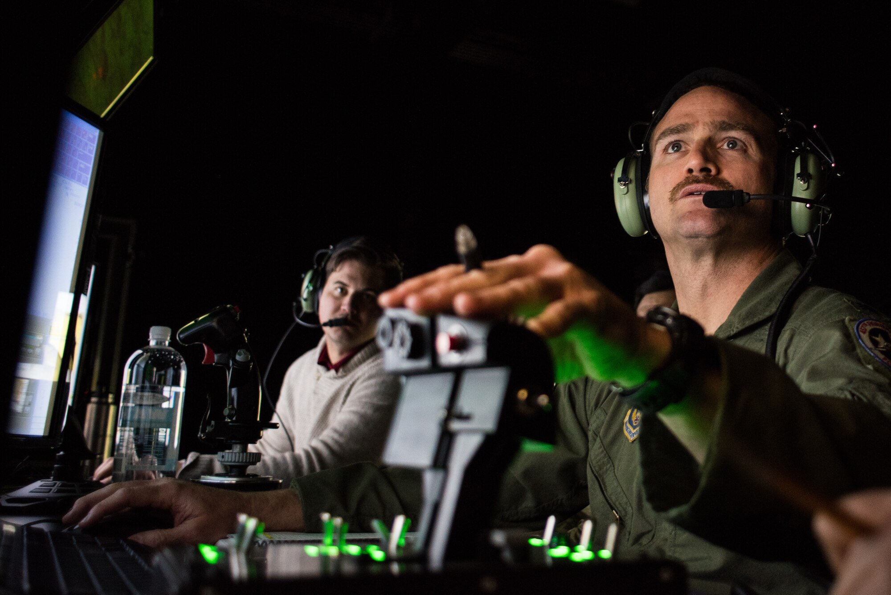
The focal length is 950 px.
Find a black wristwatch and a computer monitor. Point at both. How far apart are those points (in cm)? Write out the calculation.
Black wristwatch: at (672, 367), depth ≈ 67.3 cm
Computer monitor: at (57, 291), depth ≈ 104.2 cm
Offset across the image ≈ 59.0 cm
Depth offset = 104.2 − 67.3 = 36.9 cm
Straight-line distance = √(offset across the image² + depth offset²) = √(59.0² + 36.9²) = 69.6 cm
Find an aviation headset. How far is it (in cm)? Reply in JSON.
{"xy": [790, 160], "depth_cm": 110.7}
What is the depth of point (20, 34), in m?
0.632
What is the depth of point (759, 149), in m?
1.116
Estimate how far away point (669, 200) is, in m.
1.124
